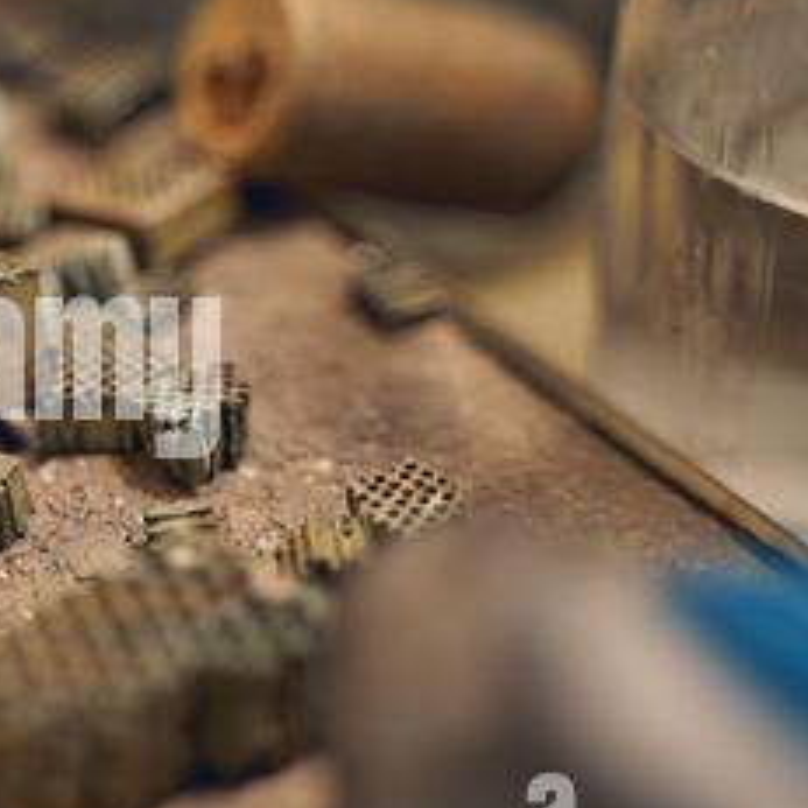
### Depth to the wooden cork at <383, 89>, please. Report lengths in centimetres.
34.3

